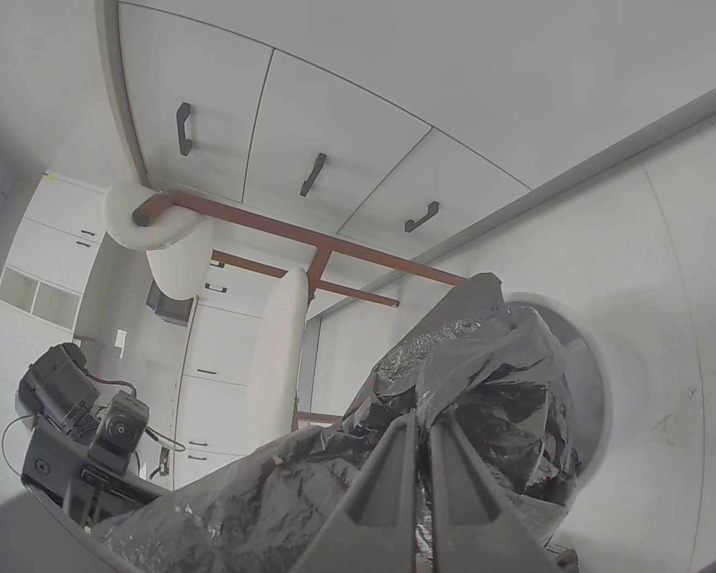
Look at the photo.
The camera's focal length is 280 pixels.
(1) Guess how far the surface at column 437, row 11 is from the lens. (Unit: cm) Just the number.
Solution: 18.9
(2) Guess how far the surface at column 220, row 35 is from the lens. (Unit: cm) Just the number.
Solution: 23.9
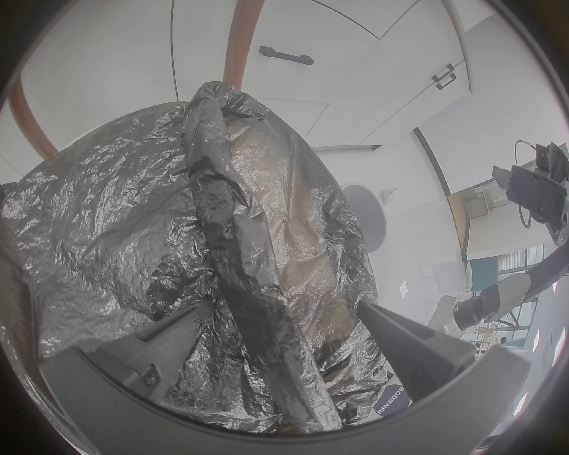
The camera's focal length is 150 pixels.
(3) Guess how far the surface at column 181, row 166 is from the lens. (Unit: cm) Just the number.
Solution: 8.7
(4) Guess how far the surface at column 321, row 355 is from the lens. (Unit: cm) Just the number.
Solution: 8.5
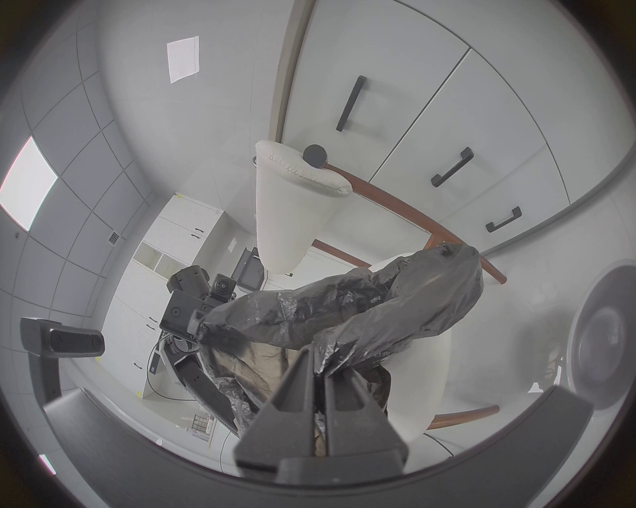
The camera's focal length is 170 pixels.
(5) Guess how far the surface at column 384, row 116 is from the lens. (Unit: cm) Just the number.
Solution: 22.8
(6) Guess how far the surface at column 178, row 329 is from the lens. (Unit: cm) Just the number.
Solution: 14.7
